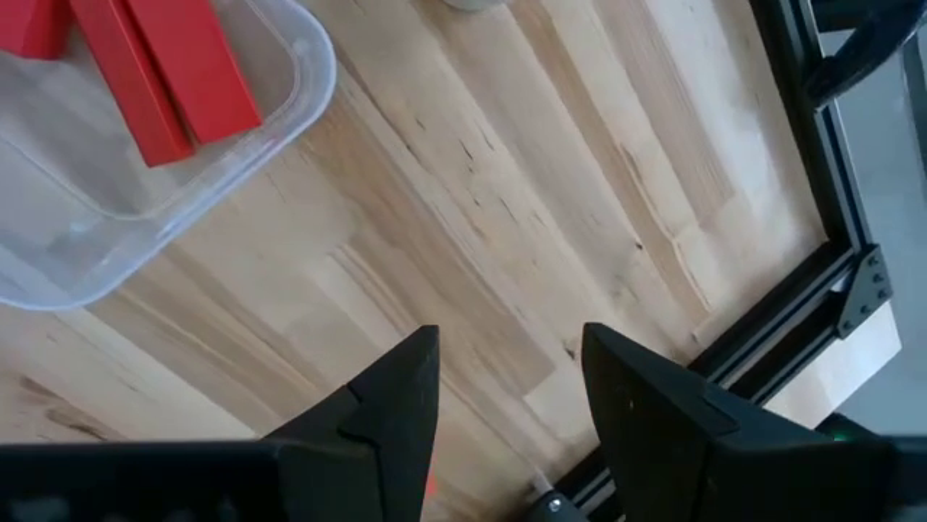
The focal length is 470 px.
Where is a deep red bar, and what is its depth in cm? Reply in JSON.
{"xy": [213, 122], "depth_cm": 20.7}
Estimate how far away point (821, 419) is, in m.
0.462
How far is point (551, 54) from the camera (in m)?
0.267
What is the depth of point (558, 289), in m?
0.317
